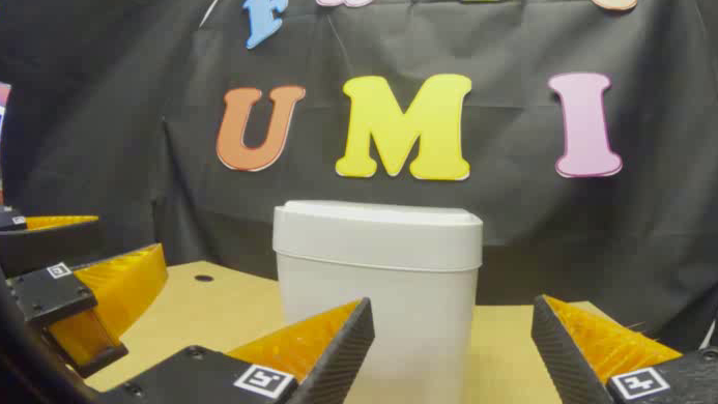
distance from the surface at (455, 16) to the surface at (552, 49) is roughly 11.8in
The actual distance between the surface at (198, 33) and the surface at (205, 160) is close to 25.6in.
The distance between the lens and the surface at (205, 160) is 40.0in.
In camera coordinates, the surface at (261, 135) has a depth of 37.7in.
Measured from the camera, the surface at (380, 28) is 32.9in away.
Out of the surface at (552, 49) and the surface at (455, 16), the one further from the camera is the surface at (455, 16).
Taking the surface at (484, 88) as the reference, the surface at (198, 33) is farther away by 15.3in.
